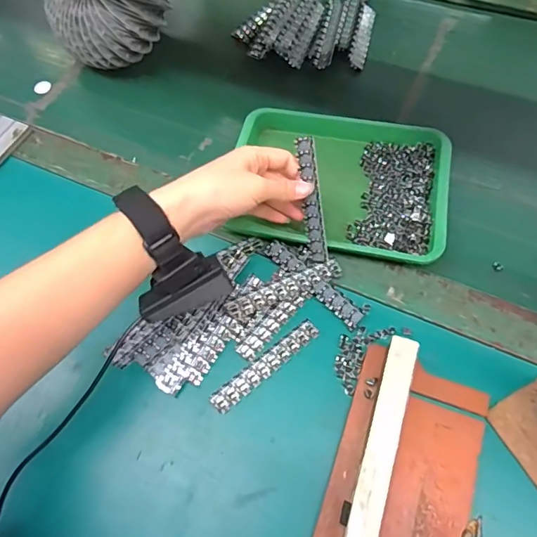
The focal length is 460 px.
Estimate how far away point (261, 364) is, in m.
0.39
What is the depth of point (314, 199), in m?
0.40
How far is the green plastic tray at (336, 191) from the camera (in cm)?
46.6
